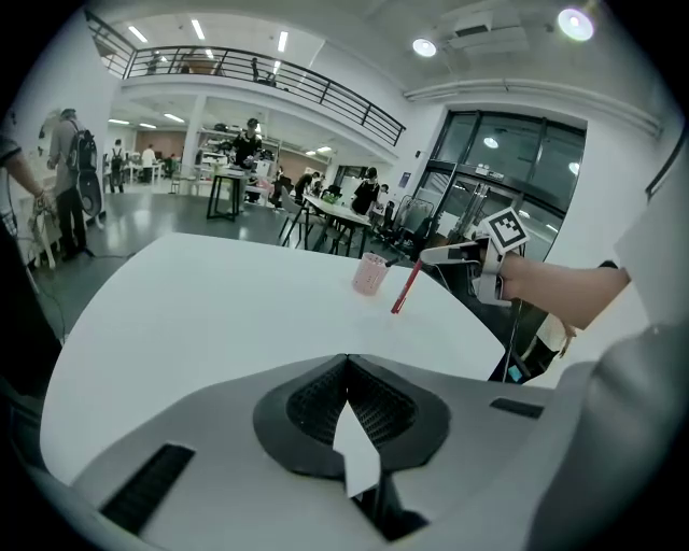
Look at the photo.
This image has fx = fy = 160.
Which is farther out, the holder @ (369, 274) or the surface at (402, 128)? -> The more distant is the surface at (402, 128).
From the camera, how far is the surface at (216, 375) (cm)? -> Its depth is about 15.9 cm.
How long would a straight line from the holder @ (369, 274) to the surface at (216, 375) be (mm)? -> Roughly 395 mm in a straight line.
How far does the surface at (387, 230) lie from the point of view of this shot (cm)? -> It's roughly 417.6 cm from the lens.
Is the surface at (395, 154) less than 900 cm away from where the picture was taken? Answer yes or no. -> yes
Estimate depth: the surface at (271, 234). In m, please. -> Roughly 2.482 m.
